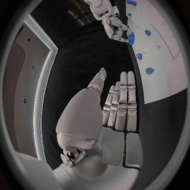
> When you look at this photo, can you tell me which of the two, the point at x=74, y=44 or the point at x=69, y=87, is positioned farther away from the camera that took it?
the point at x=74, y=44
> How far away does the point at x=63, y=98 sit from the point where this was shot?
806 millimetres
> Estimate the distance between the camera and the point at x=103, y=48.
834 millimetres
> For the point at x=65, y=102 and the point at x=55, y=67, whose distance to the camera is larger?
the point at x=55, y=67
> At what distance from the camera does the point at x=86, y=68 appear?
819 millimetres
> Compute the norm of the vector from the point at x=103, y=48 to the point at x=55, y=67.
1209 millimetres
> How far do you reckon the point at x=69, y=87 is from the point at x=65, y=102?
200 millimetres
